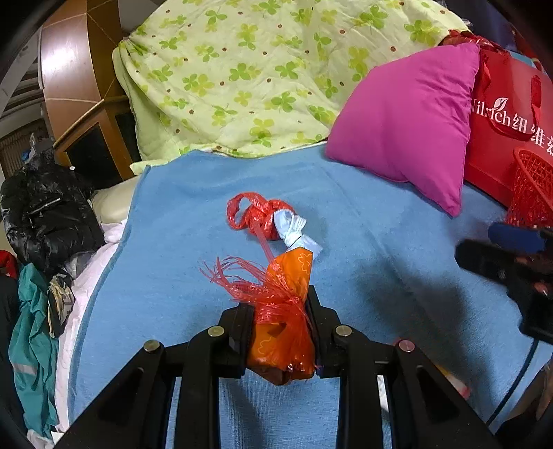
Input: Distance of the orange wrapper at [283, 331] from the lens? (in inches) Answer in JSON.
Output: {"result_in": 3.1}
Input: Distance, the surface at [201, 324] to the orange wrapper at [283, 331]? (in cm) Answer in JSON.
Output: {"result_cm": 18.8}
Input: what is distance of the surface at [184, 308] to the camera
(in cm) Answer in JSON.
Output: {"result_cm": 25.0}
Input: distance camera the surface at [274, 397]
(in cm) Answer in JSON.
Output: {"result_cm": 15.1}
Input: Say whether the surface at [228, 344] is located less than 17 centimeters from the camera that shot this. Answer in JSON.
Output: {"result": true}
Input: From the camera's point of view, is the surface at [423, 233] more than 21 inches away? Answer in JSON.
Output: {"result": false}
